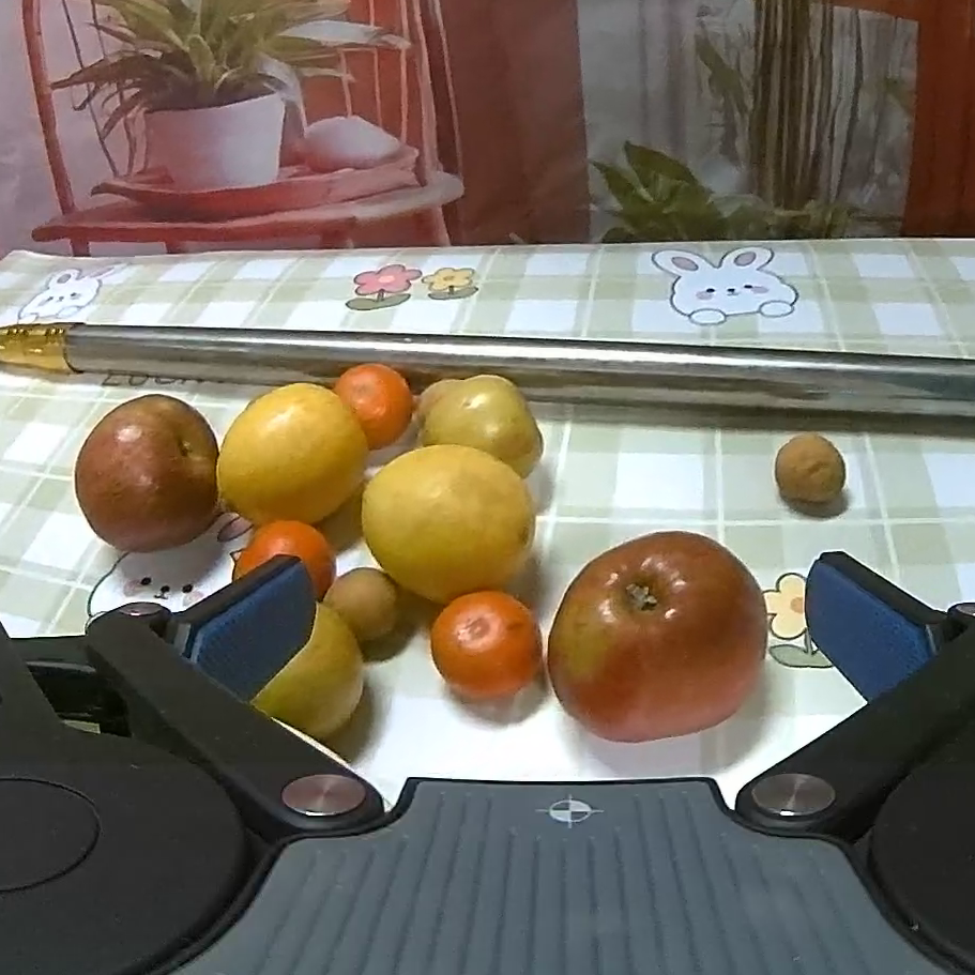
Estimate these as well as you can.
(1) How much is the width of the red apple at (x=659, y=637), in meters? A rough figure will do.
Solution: 0.06 meters
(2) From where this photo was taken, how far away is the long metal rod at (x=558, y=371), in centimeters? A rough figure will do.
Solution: 36 centimeters
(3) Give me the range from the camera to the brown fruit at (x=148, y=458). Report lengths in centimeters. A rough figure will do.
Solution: 28 centimeters
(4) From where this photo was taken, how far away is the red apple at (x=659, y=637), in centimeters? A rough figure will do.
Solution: 21 centimeters
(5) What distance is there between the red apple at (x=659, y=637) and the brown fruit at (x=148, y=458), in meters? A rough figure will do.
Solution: 0.21 meters
